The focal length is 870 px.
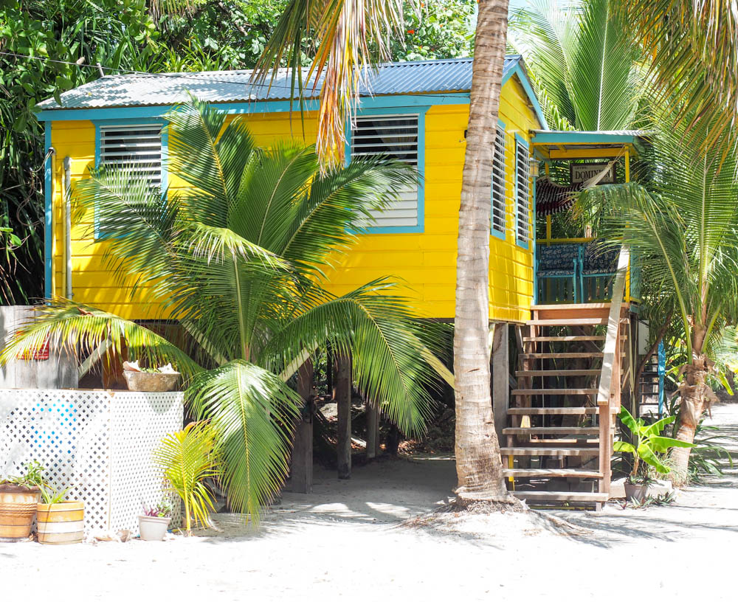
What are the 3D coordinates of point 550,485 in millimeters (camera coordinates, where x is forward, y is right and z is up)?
(11648, 2428, -2458)

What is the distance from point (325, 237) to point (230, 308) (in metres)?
1.20

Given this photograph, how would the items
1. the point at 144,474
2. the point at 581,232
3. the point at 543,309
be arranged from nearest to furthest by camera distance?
the point at 144,474 < the point at 543,309 < the point at 581,232

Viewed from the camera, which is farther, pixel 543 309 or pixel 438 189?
pixel 543 309

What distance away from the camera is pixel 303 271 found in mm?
8898

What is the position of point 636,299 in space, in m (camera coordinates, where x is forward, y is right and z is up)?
(12.13, 3.72, 0.02)

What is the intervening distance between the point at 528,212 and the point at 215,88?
440 centimetres

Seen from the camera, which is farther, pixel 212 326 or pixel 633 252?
pixel 633 252

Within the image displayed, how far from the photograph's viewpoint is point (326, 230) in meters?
8.83

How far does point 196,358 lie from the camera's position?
10711mm

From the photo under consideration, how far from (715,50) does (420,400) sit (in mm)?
3968

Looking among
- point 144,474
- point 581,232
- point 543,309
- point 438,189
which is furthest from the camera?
point 581,232

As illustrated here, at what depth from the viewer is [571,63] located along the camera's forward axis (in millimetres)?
15570

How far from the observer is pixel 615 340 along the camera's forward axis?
9.82 metres

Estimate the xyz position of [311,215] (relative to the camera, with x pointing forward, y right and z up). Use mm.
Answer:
(8750, -573, 855)

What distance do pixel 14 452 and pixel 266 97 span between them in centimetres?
472

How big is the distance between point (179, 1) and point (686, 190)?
21.7 ft

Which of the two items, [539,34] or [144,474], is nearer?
[144,474]

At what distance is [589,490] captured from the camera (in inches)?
450

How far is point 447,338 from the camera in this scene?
1298 cm

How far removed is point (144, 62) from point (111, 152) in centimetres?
499

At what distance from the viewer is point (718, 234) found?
10.5 meters

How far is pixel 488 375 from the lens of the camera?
27.1 ft
